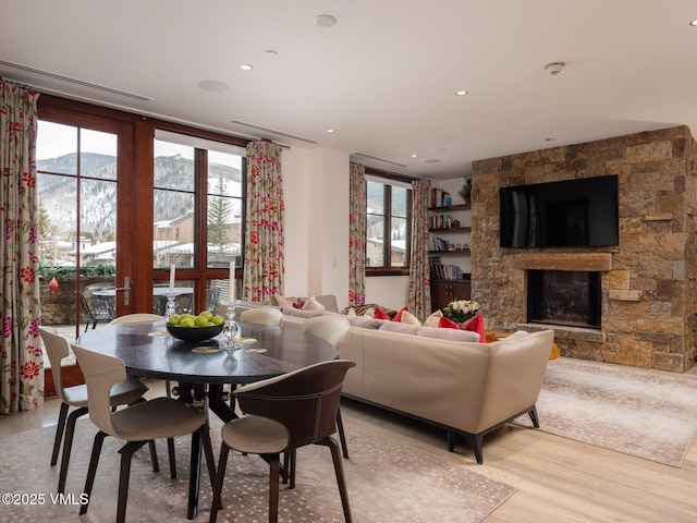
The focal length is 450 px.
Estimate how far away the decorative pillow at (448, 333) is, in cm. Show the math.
Endpoints: (417, 331), (479, 338)
Actual size ≈ 41.3 cm
Size in pixels = √((479 − 417)² + (338 − 331)²) = 62 px
Distance from the camera = focal length × actual size / size in pixels = 450 × 41.3 / 62 = 299.8 cm
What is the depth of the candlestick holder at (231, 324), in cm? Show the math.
Endpoints: (229, 302), (230, 352)
Actual size ≈ 25.6 cm
Size in pixels = √((230 − 229)² + (352 − 302)²) = 50 px
Distance from the camera = focal length × actual size / size in pixels = 450 × 25.6 / 50 = 230.4 cm
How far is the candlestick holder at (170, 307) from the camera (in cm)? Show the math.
Endpoints: (171, 294), (167, 321)
Actual size ≈ 17.2 cm
Size in pixels = √((171 − 167)² + (321 − 294)²) = 27 px
Distance from the camera = focal length × actual size / size in pixels = 450 × 17.2 / 27 = 286.7 cm
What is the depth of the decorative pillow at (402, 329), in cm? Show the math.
Endpoints: (380, 326), (418, 330)
Actual size ≈ 26.8 cm
Size in pixels = √((418 − 380)² + (330 − 326)²) = 38 px
Distance from the camera = focal length × actual size / size in pixels = 450 × 26.8 / 38 = 317.4 cm
